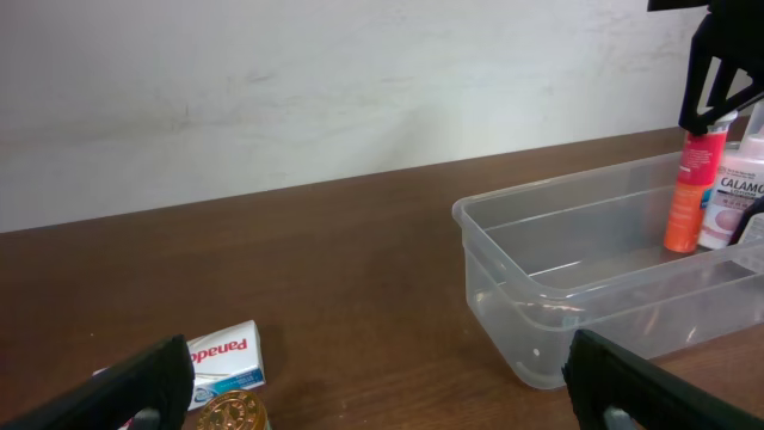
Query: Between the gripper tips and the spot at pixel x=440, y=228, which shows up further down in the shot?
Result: the gripper tips
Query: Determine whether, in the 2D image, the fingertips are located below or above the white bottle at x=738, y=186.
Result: below
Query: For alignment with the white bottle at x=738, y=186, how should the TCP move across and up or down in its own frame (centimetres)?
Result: 32.3 cm right and 5.7 cm down
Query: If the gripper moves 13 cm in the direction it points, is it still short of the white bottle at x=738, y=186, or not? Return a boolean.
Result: true
